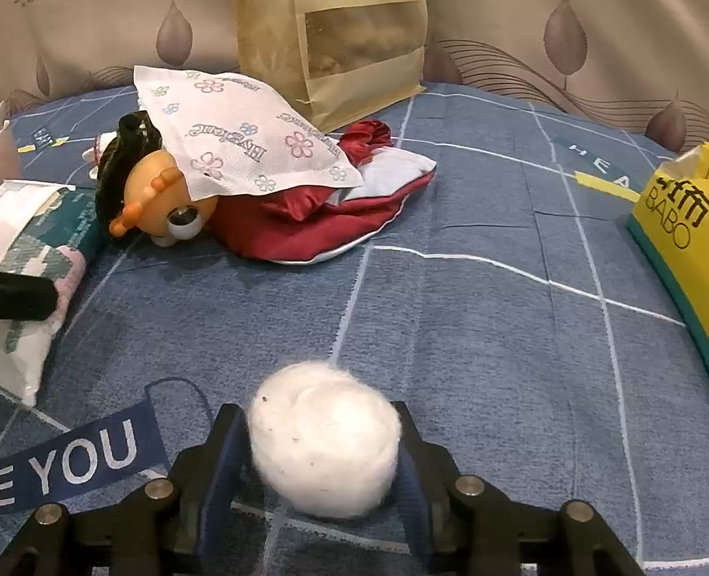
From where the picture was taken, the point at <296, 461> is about 8 cm away.
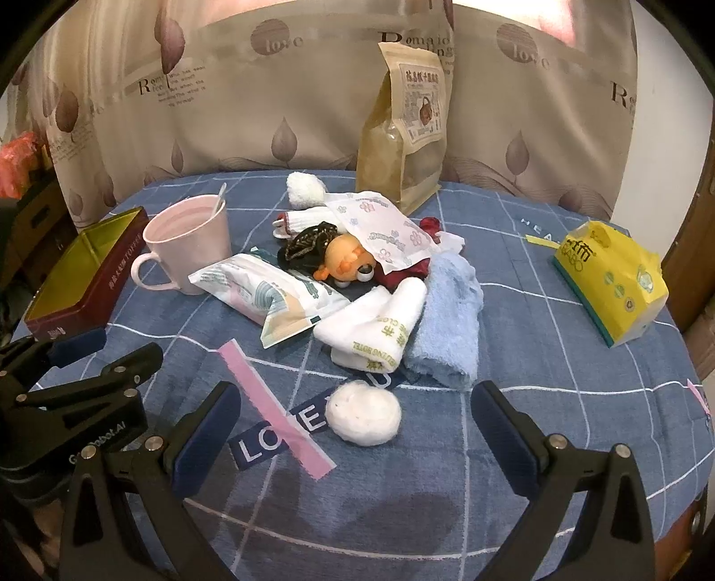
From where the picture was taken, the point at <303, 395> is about 19 cm away.
